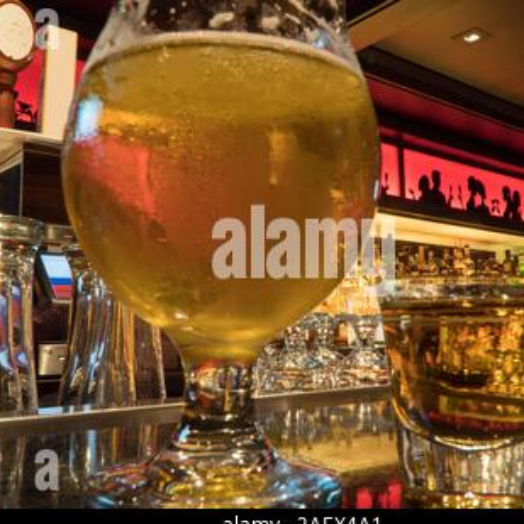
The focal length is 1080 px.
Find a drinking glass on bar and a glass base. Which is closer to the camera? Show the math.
Drinking glass on bar: pixel (472, 385), depth ≈ 38.7 cm
Glass base: pixel (214, 489), depth ≈ 34.7 cm
Depths: 34.7 < 38.7
Closer: glass base
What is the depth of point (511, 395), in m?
0.387
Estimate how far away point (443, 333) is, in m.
0.396
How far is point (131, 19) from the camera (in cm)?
39.1
